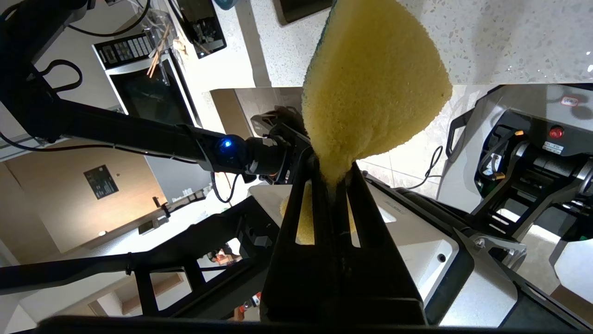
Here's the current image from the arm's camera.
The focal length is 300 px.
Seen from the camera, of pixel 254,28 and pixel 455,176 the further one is pixel 455,176.
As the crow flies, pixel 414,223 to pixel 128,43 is 1304 mm.
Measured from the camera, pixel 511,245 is 653 mm away.
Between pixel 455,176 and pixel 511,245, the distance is 434 mm.
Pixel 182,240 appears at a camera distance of 318 mm.
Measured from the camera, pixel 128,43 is 1222 mm away.
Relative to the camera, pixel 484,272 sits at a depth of 354 mm.
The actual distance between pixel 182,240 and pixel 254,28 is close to 428 mm.
